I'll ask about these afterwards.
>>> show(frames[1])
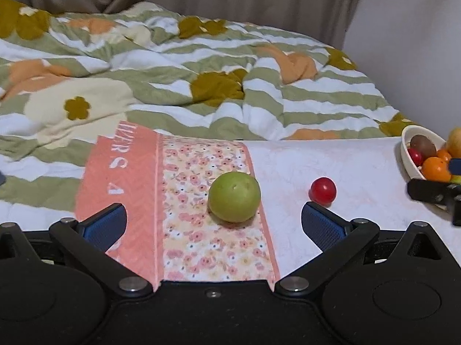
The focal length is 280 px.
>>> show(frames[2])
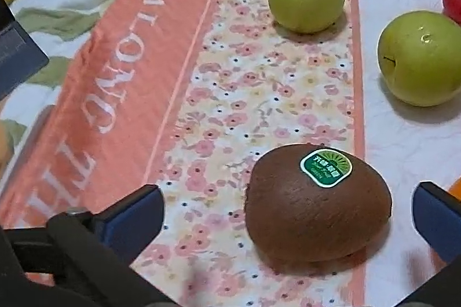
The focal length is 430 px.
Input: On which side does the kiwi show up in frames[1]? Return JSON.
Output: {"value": "right"}
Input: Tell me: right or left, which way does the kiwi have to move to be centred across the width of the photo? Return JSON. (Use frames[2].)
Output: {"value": "left"}
